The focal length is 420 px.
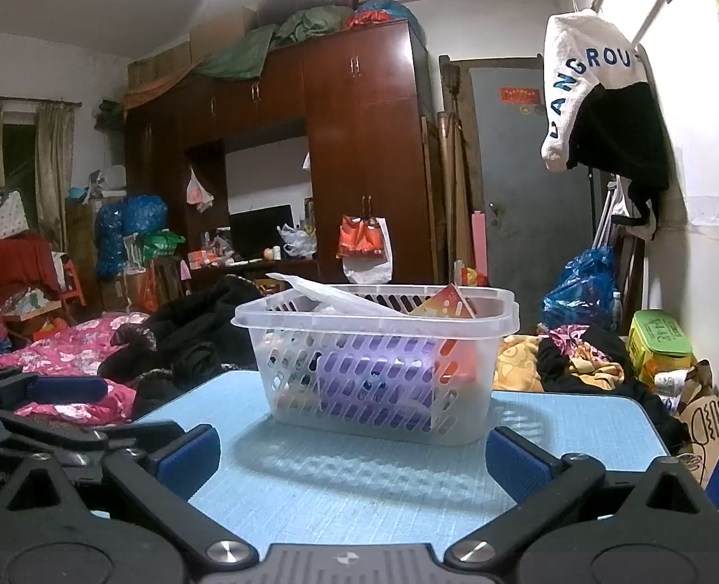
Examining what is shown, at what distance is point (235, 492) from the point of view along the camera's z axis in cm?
31.4

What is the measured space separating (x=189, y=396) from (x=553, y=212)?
8.669 ft

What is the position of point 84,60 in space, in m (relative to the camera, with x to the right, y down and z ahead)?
(-2.724, -2.424, 3.052)

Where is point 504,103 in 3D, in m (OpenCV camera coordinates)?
(0.976, -1.296, 2.528)

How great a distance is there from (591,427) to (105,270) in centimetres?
360.0

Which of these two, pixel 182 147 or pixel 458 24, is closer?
pixel 458 24

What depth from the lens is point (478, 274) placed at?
272.7 cm

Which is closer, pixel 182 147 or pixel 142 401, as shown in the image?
pixel 142 401

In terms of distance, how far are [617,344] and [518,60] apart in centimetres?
242.6

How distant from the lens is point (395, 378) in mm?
378

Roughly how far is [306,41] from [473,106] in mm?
1262

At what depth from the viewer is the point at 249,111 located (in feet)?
9.272

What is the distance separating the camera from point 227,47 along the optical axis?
9.130 feet

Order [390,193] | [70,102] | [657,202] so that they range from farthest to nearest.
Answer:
[70,102] → [390,193] → [657,202]

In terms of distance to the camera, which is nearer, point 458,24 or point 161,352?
point 161,352

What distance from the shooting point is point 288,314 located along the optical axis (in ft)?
1.284

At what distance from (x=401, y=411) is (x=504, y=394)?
17.3 centimetres

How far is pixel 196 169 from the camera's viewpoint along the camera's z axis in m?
3.250

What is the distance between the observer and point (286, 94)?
2.708 m

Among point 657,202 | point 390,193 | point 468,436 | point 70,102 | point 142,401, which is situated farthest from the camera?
point 70,102

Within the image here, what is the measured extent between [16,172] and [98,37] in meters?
1.558

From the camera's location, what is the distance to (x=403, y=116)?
8.139 ft

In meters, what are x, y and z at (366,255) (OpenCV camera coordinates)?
(0.042, -0.230, 2.659)
